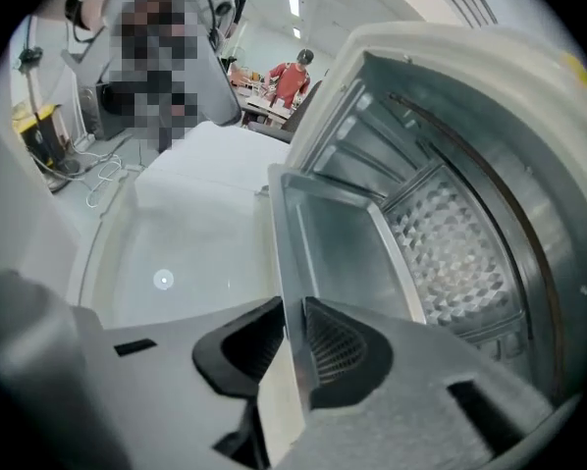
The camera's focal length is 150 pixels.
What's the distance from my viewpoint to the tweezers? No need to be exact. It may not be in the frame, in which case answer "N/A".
N/A
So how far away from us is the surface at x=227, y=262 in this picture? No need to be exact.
Around 16 cm.
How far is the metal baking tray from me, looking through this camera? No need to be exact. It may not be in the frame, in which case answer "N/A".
Around 16 cm.
